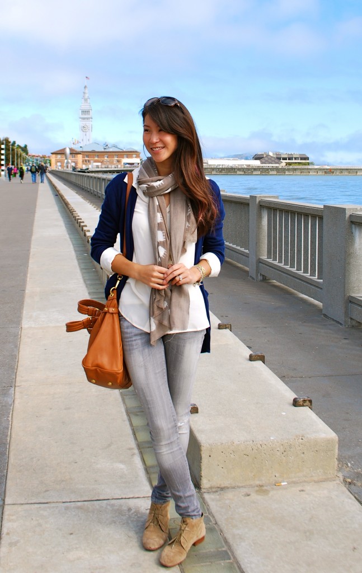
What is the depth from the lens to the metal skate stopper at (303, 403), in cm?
388.7
